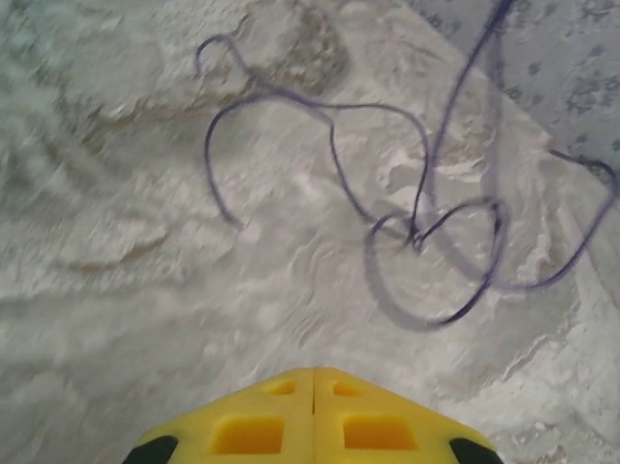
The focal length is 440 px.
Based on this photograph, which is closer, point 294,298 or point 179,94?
point 294,298

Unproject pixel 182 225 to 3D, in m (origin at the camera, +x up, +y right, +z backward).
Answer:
(0.003, -0.050, -0.172)

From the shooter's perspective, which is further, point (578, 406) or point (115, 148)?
point (578, 406)

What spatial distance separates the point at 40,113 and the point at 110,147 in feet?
0.093

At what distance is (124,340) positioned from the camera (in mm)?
139

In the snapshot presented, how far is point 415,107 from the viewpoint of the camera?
1.019 feet

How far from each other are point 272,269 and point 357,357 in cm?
5.0

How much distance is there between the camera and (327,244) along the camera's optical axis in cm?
20.3

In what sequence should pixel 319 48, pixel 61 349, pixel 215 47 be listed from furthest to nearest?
1. pixel 319 48
2. pixel 215 47
3. pixel 61 349

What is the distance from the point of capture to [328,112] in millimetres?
258

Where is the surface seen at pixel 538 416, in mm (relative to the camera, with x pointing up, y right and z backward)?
(-89, 110, -208)

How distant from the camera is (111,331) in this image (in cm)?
13.9

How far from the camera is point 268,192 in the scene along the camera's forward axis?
0.664 feet

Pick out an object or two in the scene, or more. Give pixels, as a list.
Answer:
- thin purple wire (416, 235)

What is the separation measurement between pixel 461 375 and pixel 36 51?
0.771 ft

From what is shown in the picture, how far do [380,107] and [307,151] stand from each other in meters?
0.084

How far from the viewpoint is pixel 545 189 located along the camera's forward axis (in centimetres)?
34.0

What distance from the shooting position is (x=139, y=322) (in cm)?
14.4
